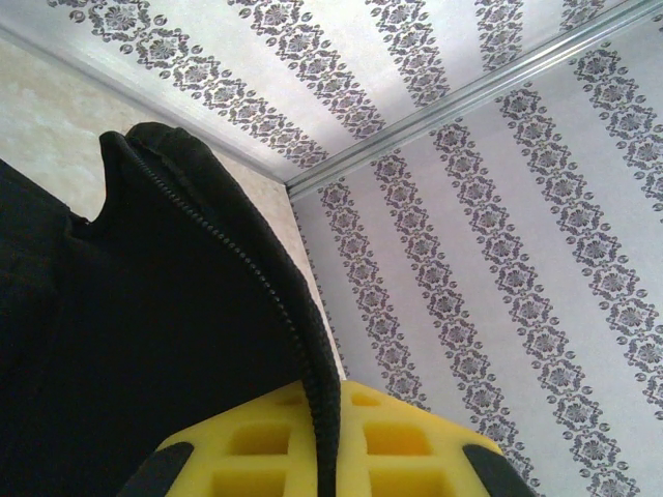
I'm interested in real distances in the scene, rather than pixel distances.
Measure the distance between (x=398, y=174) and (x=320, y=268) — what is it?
25.9cm

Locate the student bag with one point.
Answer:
[156, 312]

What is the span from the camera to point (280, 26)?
51.4cm

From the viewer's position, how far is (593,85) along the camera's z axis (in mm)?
708

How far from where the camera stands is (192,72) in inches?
21.20

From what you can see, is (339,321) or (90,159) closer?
(90,159)

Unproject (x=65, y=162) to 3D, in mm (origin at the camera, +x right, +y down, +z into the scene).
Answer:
(-247, -86, 384)

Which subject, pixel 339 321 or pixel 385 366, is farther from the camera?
pixel 339 321

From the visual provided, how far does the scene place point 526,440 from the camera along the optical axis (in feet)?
2.271

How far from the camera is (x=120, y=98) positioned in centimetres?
49.4

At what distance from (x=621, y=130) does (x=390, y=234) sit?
1.425ft

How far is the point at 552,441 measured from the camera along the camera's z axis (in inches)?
26.64

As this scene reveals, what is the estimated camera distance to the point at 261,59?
557 millimetres

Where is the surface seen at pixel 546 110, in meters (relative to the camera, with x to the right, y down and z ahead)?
(0.404, -0.258, 0.735)

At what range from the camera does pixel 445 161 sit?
804 mm

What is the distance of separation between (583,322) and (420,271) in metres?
0.288

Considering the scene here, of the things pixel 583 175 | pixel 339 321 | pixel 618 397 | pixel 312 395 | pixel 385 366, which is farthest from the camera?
pixel 339 321

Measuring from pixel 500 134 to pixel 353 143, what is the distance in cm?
28.6
